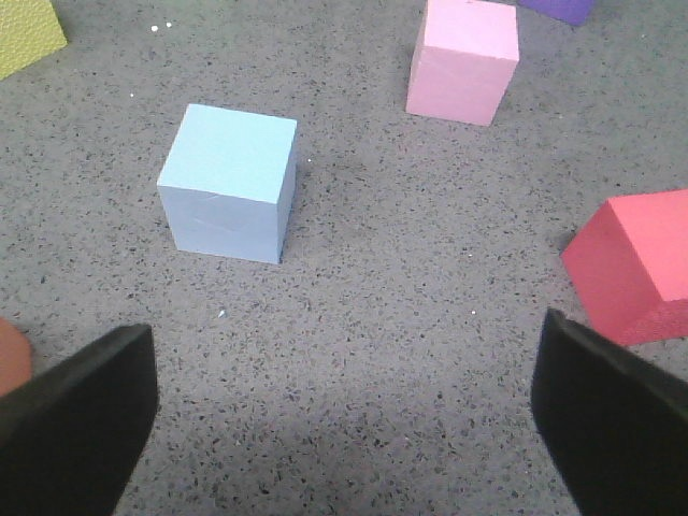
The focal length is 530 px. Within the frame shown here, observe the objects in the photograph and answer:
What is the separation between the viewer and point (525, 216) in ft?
1.13

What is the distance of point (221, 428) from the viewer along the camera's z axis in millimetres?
256

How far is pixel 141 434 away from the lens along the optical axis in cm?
9.2

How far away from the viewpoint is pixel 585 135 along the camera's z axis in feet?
1.28

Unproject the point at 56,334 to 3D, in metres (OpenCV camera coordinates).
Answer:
(-0.149, 0.052, 0.274)

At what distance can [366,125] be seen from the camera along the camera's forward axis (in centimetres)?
37.7

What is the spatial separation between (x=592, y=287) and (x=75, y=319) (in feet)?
0.93

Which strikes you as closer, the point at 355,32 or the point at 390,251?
the point at 390,251

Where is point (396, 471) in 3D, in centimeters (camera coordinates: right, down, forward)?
(2.4, 11.3, 25.2)

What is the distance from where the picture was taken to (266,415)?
0.26 m

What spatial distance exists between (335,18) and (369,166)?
0.527ft

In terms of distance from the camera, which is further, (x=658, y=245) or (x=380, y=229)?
(x=380, y=229)

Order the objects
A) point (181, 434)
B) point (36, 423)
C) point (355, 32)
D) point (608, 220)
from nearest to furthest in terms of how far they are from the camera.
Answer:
point (36, 423) < point (181, 434) < point (608, 220) < point (355, 32)

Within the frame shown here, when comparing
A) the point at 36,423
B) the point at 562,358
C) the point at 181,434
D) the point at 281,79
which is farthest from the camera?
the point at 281,79

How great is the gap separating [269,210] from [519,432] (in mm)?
169

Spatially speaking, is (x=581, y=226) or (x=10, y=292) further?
(x=581, y=226)

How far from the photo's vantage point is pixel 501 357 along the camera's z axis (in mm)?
289

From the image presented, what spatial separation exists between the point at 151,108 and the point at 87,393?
326mm

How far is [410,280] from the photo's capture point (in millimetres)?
310

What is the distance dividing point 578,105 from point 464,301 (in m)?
0.20

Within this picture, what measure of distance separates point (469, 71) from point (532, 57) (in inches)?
4.66

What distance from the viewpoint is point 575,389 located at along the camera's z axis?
0.09 meters

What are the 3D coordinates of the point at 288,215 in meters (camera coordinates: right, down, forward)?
(-0.034, -0.011, 0.320)
